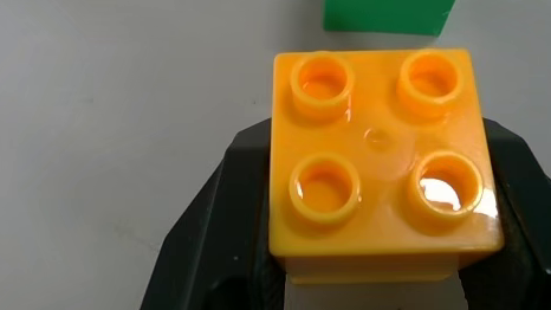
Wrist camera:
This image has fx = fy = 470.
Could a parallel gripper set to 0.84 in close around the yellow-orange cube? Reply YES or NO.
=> NO
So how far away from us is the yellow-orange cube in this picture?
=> 2.8 in
